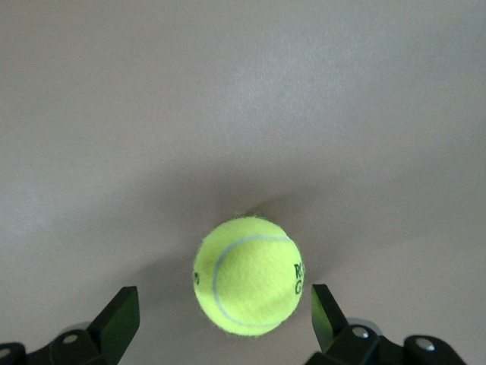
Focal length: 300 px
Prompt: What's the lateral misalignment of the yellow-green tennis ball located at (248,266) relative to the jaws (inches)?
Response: 0.5 in to the right.

